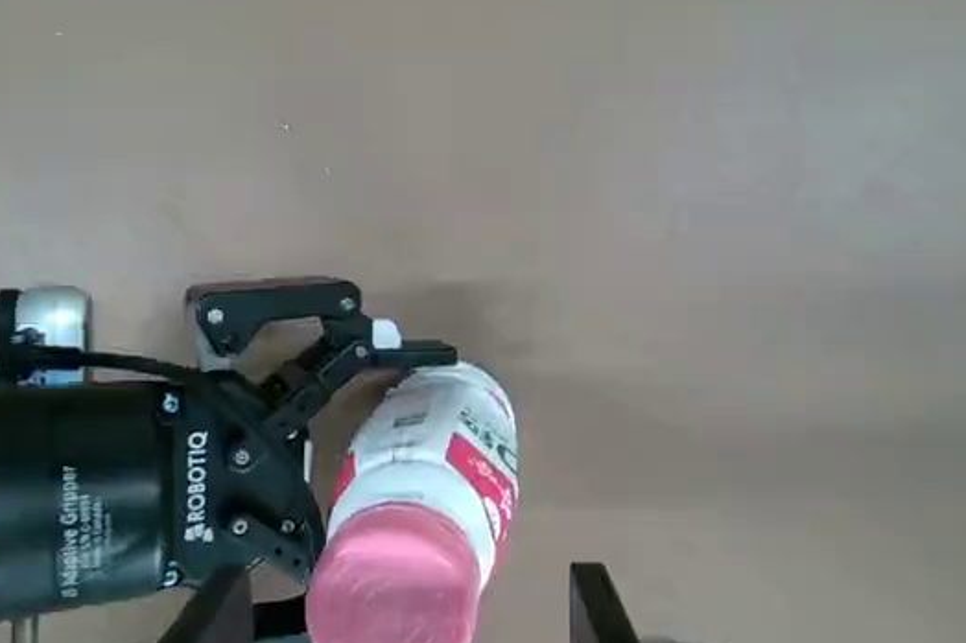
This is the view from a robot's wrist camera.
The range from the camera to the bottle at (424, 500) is eighteen centimetres.
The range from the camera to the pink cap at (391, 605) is sixteen centimetres.
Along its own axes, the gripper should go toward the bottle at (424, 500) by zero centimetres to the right and one centimetre up.
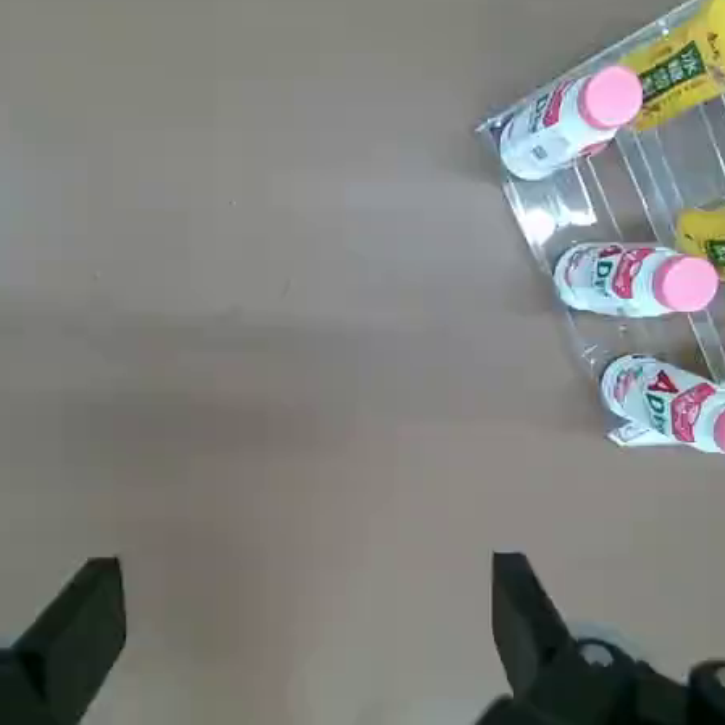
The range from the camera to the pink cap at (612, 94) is forty-two centimetres.
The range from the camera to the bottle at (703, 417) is forty-eight centimetres.
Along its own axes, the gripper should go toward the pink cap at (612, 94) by nineteen centimetres to the right and nineteen centimetres up.
